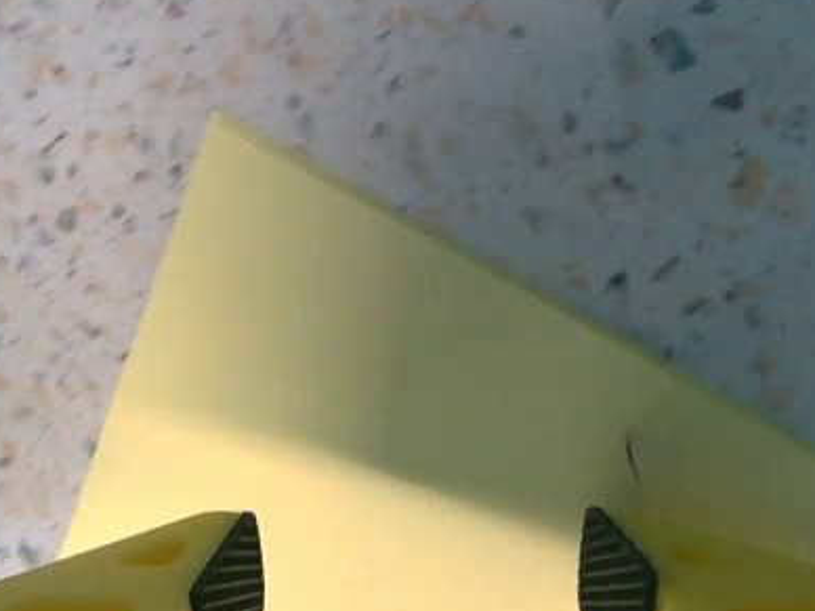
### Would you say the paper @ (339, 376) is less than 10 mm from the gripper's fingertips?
No

